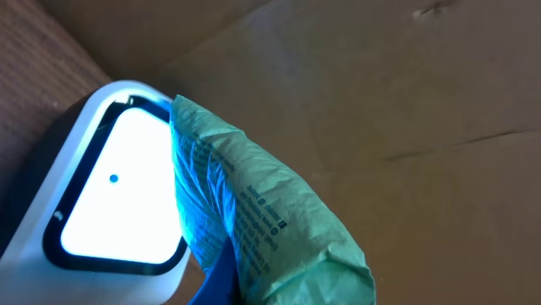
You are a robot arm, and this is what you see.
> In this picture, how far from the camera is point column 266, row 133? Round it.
23 cm.
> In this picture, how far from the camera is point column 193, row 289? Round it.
24 cm.
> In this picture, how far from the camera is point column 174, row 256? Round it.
16 cm.
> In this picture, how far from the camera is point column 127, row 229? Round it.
13 cm.
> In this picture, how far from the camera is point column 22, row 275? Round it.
11 cm.
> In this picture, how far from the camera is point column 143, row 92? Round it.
14 cm.
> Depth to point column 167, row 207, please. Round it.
15 cm.
